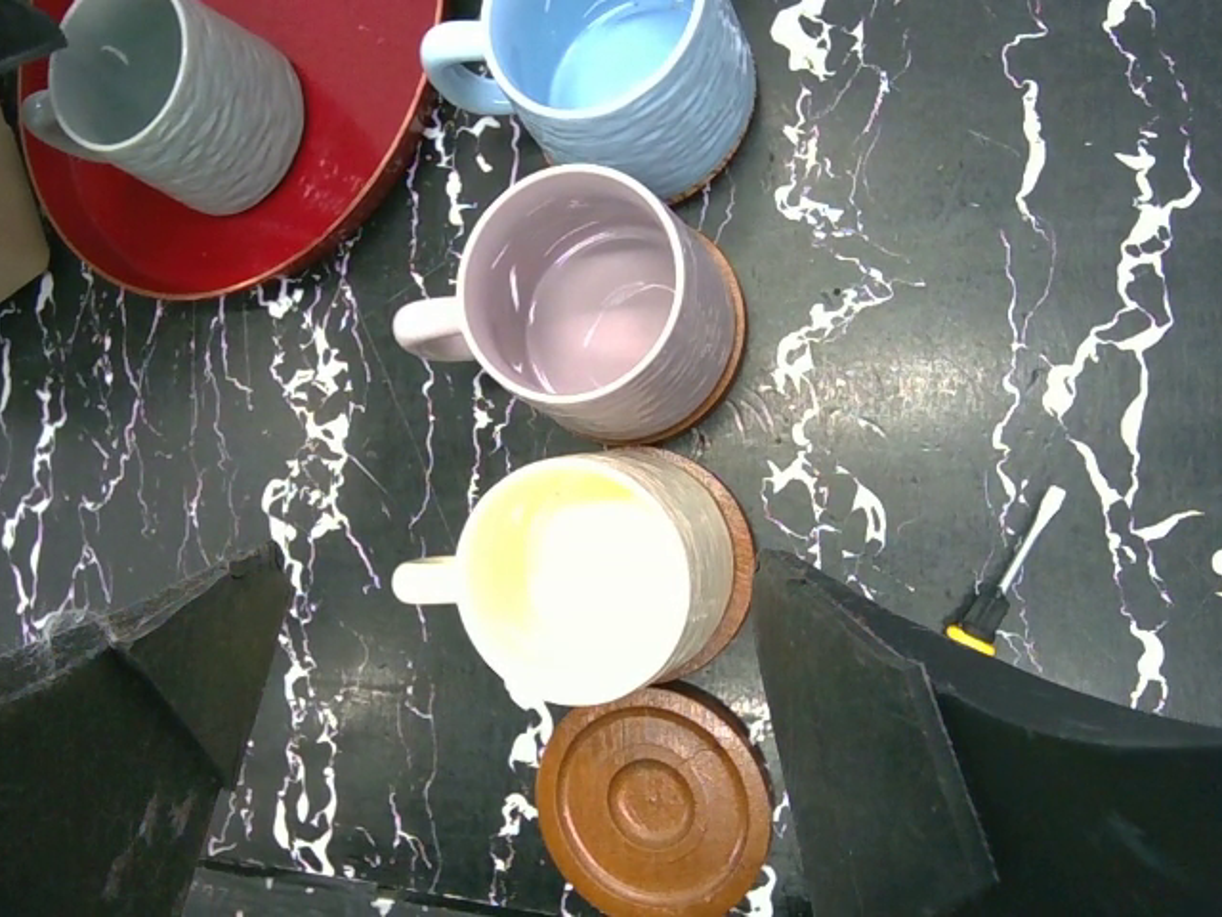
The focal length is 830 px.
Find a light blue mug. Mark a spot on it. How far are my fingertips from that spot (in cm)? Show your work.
Where the fingertips would meet: pixel (511, 565), depth: about 14.9 cm
Light blue mug: pixel (617, 119), depth: about 31.2 cm
Forward = object depth - fingertip depth = 31.2 - 14.9 = 16.3 cm
Right of the fingertips: about 3.1 cm
Down from the fingertips: about -14.9 cm
Distance = sqrt(forward^2 + right^2 + down^2) = sqrt(16.3^2 + 3.1^2 + (-14.9)^2) = 22.3 cm
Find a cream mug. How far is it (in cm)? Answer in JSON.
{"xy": [585, 581], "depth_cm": 33.5}
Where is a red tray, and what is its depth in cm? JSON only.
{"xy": [174, 253], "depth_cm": 49.7}
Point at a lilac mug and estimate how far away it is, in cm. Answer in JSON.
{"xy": [596, 310], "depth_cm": 38.3}
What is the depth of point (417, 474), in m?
0.436
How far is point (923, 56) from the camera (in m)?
0.357
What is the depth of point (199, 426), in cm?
48.9
